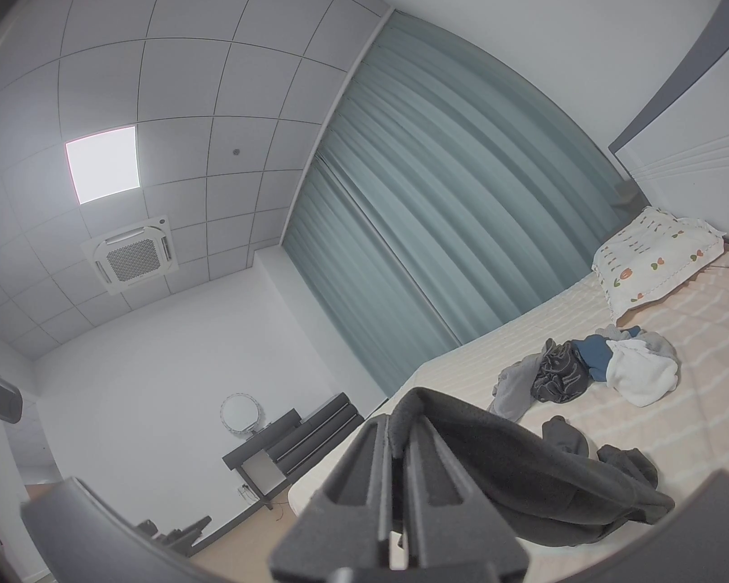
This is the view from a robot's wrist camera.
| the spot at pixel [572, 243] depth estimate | 112.9 centimetres |
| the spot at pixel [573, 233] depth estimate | 111.0 centimetres |
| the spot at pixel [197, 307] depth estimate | 295.5 centimetres |
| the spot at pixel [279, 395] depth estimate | 287.0 centimetres |
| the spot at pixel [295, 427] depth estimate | 248.6 centimetres |
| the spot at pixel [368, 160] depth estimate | 200.9 centimetres |
